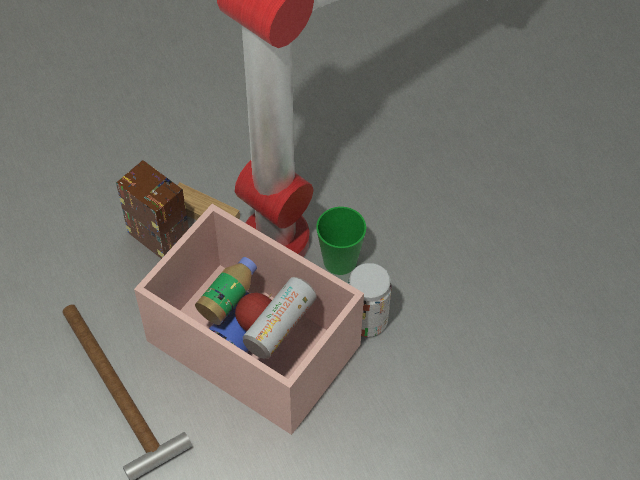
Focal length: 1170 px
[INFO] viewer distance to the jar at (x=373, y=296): 1.88 m
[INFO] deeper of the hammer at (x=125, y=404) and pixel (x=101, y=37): Pixel (x=101, y=37)
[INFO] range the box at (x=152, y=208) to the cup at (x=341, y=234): 0.34 m
